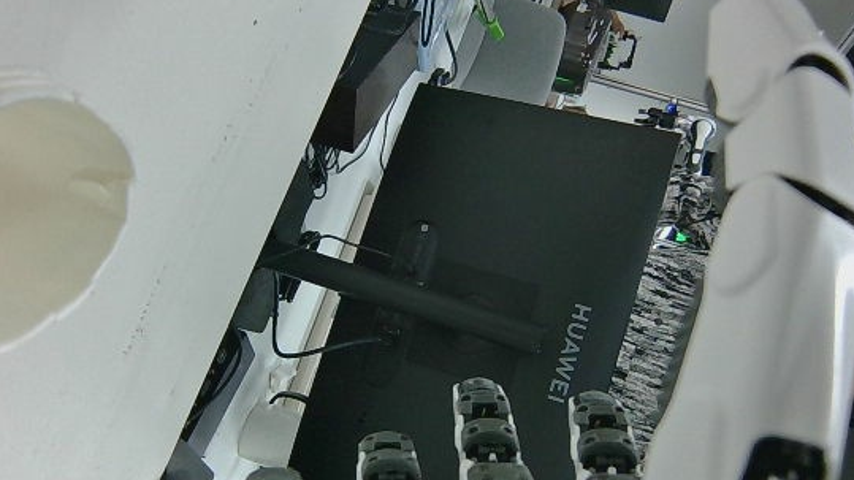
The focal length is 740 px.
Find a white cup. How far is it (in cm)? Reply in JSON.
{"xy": [26, 175], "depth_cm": 23.5}
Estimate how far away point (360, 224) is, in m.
1.156
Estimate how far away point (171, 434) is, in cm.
58.6
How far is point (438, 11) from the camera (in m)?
1.101
